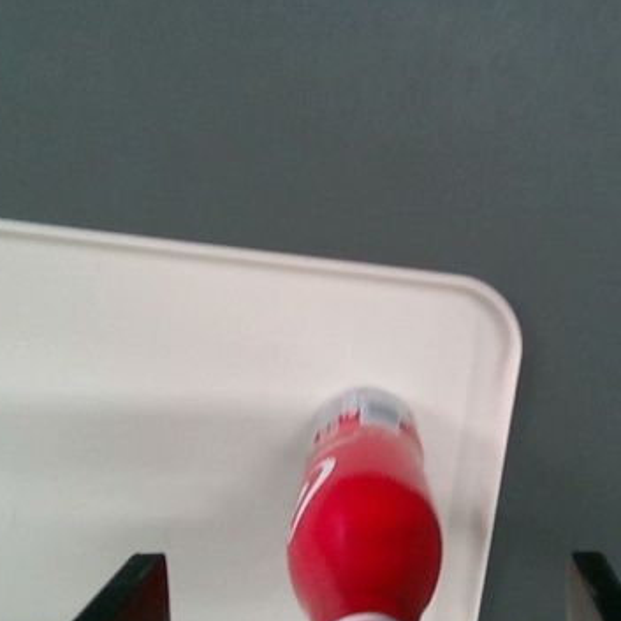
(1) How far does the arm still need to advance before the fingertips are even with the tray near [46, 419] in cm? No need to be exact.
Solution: 14 centimetres
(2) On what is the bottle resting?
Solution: The bottle is resting on a white tray with rounded corners.
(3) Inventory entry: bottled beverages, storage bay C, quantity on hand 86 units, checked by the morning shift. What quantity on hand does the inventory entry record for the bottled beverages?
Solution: 86 units
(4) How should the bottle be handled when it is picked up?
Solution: Grip it gently but firmly around its body.
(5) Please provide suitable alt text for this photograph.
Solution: A red bottle with white markings lies on a white tray set on a dark grey surface.
